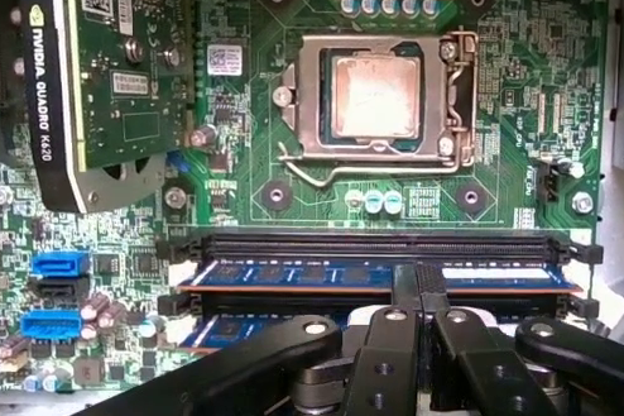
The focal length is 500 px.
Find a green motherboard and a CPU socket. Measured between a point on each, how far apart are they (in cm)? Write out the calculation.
Green motherboard: at (388, 66), depth ~ 18.4 cm
CPU socket: at (368, 101), depth ~ 18.5 cm
Offset across the image ~ 1.5 cm
Depth offset = 18.5 - 18.4 = 0.1 cm
Distance = sqrt(offset across the image**2 + depth offset**2) = sqrt(1.5**2 + 0.1**2) = 1.5 cm
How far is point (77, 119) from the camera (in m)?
0.119
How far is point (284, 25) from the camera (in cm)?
18.7
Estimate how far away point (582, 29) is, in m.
0.189
